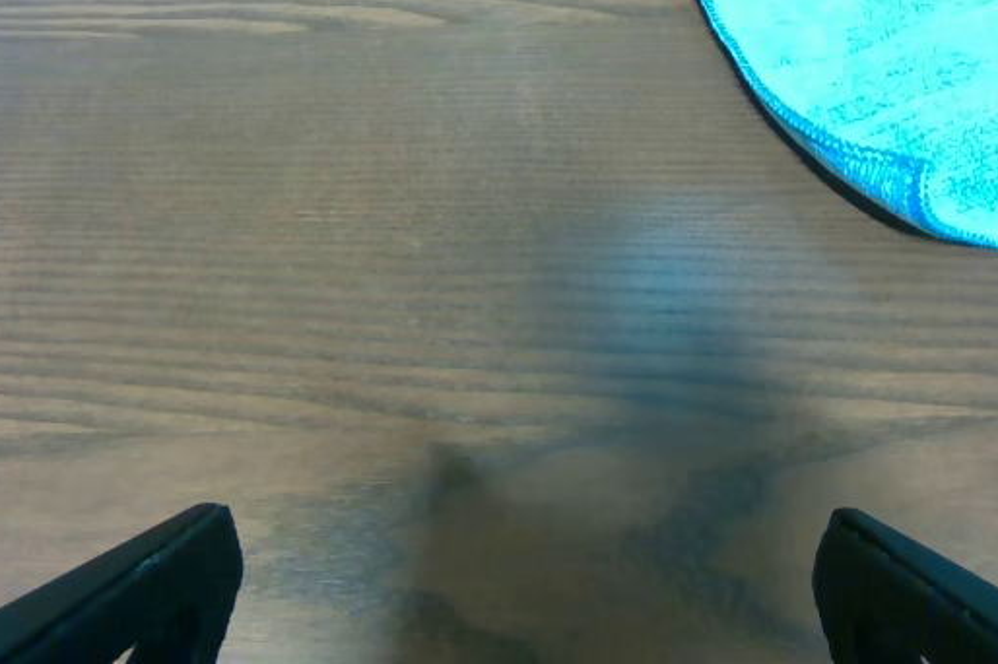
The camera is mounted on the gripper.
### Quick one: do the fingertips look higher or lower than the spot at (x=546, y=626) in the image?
The fingertips are higher in the image.

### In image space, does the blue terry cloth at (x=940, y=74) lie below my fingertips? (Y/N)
N.

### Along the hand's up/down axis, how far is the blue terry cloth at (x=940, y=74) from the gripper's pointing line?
Nudge it 5.1 cm up.

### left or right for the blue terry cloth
That's right.

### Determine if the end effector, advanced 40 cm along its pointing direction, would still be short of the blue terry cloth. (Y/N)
N

